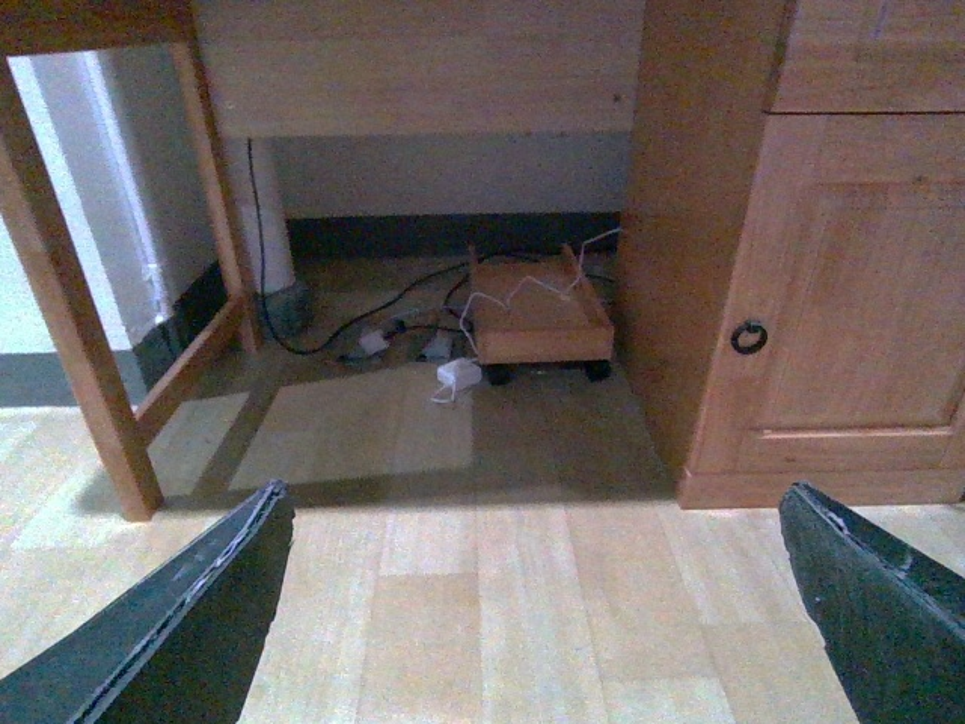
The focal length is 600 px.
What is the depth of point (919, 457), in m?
0.792
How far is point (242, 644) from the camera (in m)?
0.083
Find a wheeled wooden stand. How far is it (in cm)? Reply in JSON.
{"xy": [567, 338], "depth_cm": 112.6}
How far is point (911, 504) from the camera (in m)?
0.832
